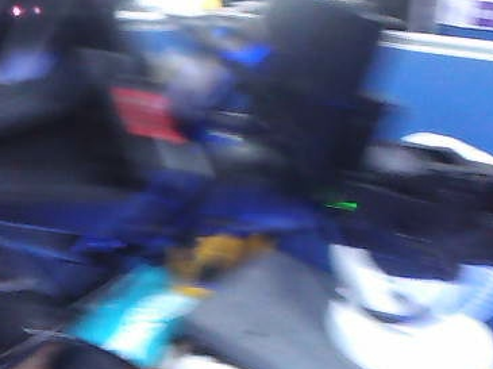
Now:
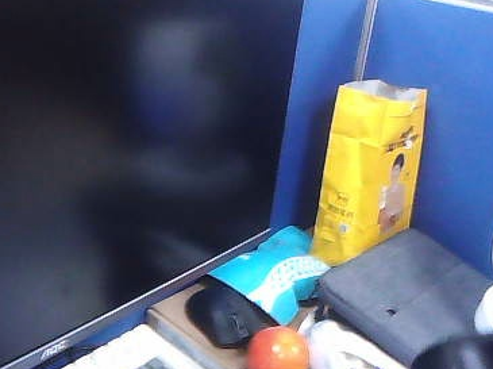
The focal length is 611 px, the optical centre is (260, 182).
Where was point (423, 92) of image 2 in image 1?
hidden
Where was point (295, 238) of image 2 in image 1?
[154, 276]
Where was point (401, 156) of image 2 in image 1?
hidden
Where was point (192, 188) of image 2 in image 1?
hidden
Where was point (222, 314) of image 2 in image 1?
out of view
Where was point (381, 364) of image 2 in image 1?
out of view
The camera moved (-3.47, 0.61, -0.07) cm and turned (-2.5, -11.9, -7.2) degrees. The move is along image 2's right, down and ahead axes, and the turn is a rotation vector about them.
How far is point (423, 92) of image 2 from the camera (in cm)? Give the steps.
In image 1: hidden, so can't triangulate
Depth ~ 93.7 cm
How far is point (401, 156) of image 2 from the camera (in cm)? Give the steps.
In image 1: hidden, so can't triangulate
Depth ~ 92.5 cm
